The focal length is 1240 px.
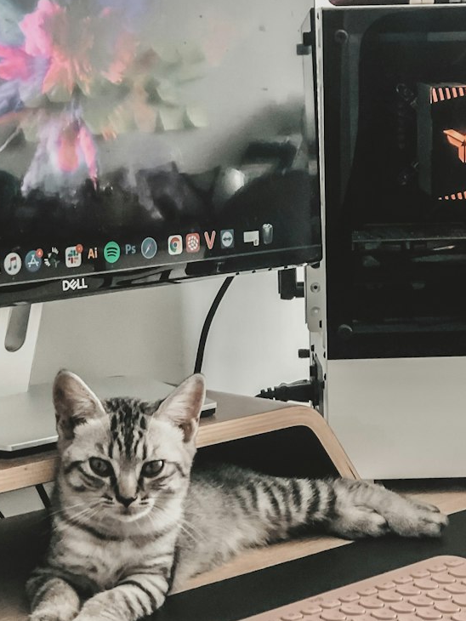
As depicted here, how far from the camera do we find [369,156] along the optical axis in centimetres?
122

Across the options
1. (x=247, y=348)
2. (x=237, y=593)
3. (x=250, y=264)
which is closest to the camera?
(x=237, y=593)

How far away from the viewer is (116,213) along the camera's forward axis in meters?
1.07

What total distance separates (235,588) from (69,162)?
1.22 feet

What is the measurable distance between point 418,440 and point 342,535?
0.58 feet

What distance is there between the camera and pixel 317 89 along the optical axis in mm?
1208

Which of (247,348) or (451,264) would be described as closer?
(451,264)

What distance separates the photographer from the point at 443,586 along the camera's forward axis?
2.96 ft

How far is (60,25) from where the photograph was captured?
1023 mm

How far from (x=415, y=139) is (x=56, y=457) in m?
0.49

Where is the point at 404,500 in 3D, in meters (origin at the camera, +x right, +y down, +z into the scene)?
(0.15, 0.16, 1.08)

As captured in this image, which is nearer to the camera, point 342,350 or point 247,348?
point 342,350

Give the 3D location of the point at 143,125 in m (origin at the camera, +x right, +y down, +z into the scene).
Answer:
(-0.08, -0.16, 1.08)

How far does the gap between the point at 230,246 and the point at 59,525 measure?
32cm

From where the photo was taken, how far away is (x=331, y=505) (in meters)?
1.10

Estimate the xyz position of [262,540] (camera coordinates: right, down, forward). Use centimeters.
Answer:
(3, 20, 109)

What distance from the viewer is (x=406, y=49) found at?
121 cm

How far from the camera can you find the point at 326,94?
1205 mm

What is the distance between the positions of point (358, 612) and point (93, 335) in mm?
569

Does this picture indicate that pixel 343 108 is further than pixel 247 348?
No

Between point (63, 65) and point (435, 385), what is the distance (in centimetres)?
48

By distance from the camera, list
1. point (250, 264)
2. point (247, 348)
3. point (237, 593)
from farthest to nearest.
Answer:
point (247, 348)
point (250, 264)
point (237, 593)

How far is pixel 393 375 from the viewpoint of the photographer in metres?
1.21
